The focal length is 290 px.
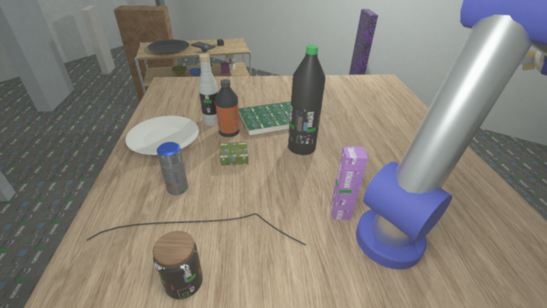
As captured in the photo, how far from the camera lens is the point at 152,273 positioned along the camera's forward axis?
576 mm

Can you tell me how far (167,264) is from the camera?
0.47 m

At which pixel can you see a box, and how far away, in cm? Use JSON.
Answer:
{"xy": [234, 153], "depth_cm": 84.0}

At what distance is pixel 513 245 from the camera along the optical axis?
2.131 ft

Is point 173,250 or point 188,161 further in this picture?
point 188,161

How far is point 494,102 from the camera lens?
0.45m

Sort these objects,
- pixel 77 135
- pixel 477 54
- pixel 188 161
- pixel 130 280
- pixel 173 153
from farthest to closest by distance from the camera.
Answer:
pixel 77 135
pixel 188 161
pixel 173 153
pixel 130 280
pixel 477 54

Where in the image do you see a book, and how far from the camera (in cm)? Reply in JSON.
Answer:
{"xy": [265, 118], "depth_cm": 101.5}

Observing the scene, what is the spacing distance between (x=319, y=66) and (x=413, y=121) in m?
0.51

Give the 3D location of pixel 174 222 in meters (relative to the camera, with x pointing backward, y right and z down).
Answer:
(-0.672, -0.227, 0.157)

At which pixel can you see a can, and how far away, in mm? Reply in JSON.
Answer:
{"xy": [173, 167], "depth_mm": 686}

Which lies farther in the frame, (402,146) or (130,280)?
(402,146)

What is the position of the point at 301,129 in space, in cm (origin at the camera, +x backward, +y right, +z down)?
(-83.4, 8.1, -7.0)

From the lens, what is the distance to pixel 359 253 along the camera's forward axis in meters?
0.62

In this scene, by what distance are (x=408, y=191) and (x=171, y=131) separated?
742 millimetres

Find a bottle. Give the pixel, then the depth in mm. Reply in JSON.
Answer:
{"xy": [227, 110], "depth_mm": 895}

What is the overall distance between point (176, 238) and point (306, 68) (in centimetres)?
50.1

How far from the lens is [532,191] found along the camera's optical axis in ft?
6.53

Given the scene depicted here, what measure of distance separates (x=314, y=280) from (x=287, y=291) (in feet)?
0.19

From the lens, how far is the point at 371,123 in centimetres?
104.9

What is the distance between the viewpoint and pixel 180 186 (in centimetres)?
72.7
